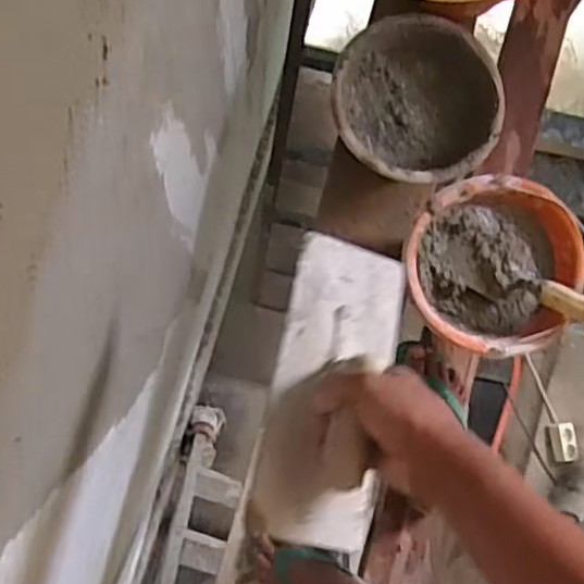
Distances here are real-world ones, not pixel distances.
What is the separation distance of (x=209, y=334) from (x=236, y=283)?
19.7 cm

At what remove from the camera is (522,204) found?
1063mm

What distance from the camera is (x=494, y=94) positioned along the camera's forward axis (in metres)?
1.03

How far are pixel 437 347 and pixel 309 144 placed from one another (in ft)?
2.82

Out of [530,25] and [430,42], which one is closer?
[430,42]

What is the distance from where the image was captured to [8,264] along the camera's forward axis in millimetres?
396

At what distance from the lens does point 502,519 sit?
467 millimetres

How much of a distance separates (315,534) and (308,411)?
105 millimetres

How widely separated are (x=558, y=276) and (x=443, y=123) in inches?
11.25

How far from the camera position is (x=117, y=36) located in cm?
46.6

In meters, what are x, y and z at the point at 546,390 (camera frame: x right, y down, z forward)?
(0.756, 0.294, 2.181)

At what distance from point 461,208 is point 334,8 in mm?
1774

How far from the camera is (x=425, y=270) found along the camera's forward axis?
42.28 inches

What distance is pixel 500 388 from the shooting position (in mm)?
2361

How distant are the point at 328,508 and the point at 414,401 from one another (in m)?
0.15

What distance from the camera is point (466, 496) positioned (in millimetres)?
490

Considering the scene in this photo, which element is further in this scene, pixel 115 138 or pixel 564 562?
pixel 115 138

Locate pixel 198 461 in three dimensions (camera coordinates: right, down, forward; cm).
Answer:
(-27.0, 49.1, 215.3)

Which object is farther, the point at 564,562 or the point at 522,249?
the point at 522,249

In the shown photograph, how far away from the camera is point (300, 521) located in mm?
610

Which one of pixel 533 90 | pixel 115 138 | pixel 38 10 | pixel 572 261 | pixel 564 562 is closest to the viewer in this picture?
pixel 38 10

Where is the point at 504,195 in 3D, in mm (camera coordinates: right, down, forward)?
(305, -139, 1054)

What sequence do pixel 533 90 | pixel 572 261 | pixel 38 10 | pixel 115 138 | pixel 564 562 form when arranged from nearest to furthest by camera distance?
pixel 38 10
pixel 564 562
pixel 115 138
pixel 572 261
pixel 533 90
